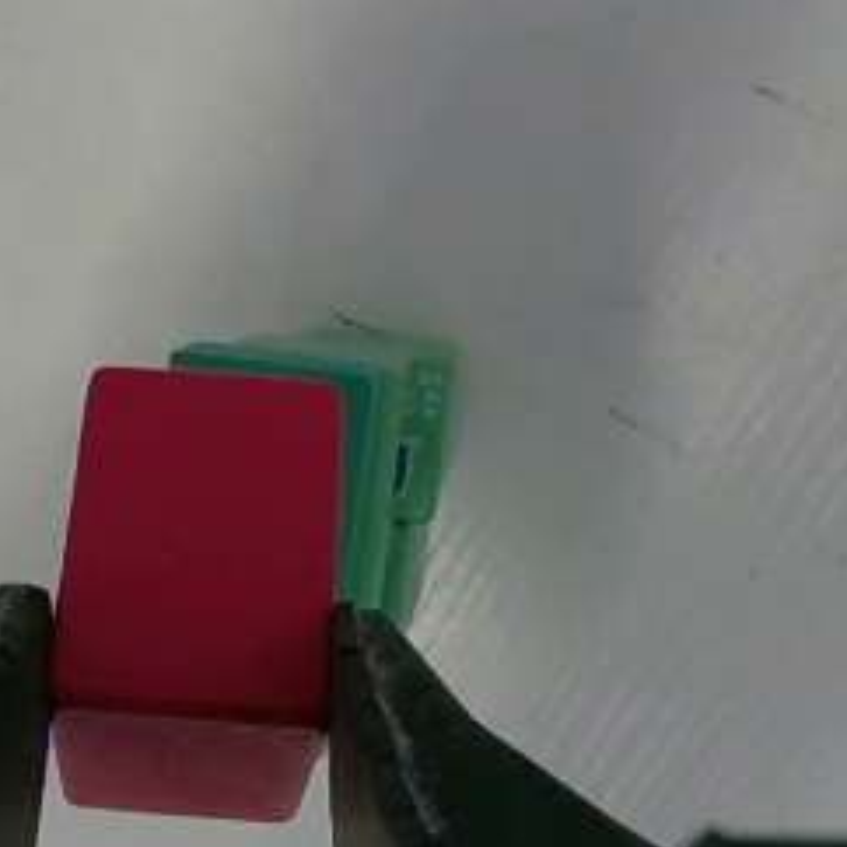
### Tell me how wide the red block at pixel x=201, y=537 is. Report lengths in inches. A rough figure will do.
about 1 inch

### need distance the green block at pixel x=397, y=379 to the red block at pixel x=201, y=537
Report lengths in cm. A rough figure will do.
about 8 centimetres

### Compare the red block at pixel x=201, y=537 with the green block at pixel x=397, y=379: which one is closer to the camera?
the red block

